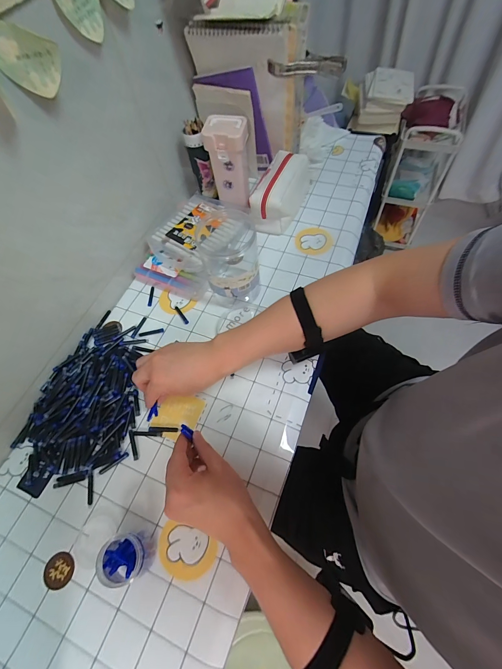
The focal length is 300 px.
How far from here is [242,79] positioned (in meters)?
0.602

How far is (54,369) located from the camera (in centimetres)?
51.1

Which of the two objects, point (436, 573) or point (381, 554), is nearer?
point (436, 573)

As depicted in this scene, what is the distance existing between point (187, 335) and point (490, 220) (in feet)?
6.091

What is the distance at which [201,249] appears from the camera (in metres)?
0.599

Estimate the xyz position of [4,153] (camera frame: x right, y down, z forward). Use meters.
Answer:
(-0.299, -0.219, 0.361)

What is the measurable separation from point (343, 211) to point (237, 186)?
256 millimetres

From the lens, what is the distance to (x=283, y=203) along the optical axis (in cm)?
63.7

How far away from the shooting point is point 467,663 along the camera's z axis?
0.227m

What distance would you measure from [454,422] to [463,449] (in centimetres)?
2.8

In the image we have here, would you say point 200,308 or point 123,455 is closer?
point 123,455

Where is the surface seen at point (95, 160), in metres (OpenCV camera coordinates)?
(-0.262, -0.294, 0.502)

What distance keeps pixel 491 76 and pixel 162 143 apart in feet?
5.942

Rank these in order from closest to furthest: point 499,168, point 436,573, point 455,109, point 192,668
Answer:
point 436,573 < point 192,668 < point 455,109 < point 499,168

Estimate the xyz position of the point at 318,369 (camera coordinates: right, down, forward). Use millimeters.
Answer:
(115, 59, 507)

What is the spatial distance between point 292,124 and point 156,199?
35.7 centimetres

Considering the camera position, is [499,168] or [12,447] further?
[499,168]

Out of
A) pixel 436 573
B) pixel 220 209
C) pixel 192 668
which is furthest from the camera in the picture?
pixel 220 209

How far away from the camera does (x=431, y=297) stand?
342 mm

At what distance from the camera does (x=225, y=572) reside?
0.381 m

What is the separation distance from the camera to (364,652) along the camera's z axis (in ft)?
0.905

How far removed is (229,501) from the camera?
1.076 feet

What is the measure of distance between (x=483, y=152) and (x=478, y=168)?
7.4cm
